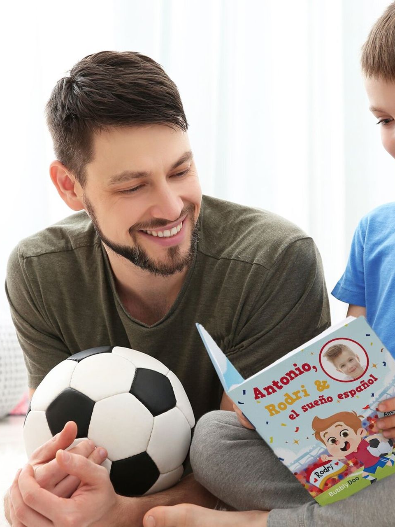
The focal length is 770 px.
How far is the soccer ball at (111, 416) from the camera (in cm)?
107.9
